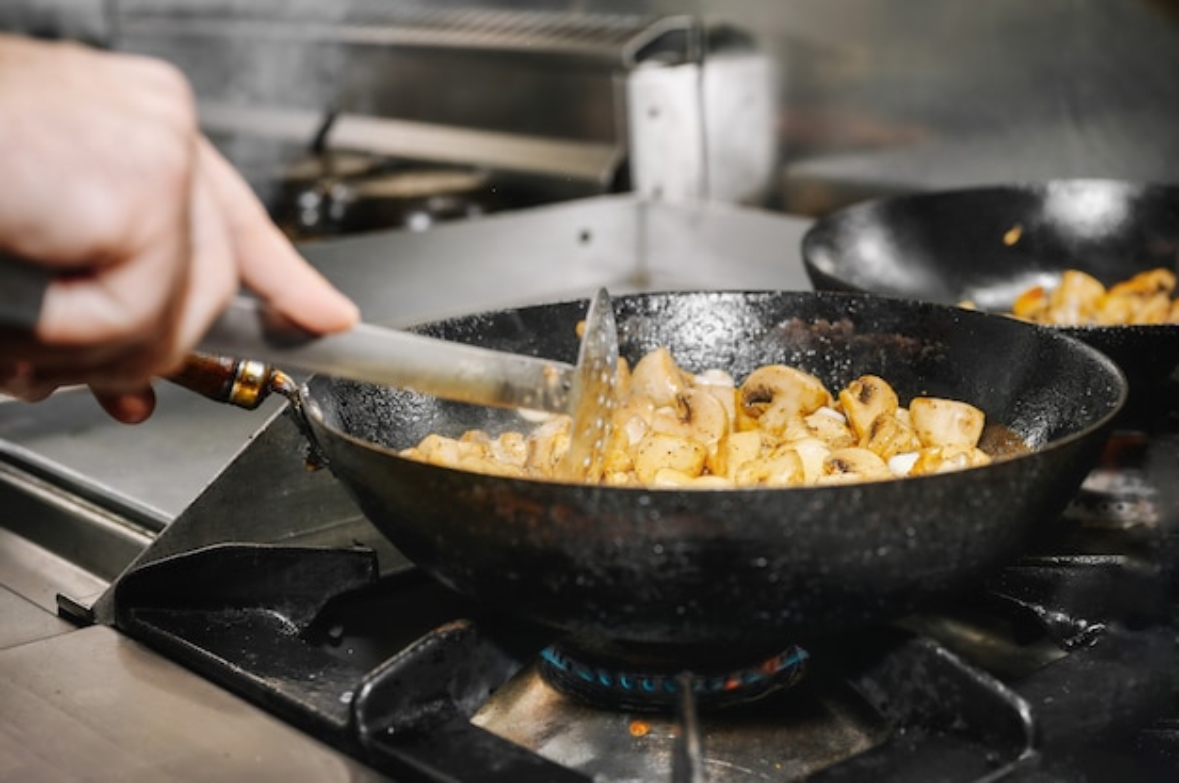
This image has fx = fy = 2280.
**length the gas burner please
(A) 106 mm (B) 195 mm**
A

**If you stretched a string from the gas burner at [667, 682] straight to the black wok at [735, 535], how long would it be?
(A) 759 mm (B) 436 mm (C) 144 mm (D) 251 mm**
C

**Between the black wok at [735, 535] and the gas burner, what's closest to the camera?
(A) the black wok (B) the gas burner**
A

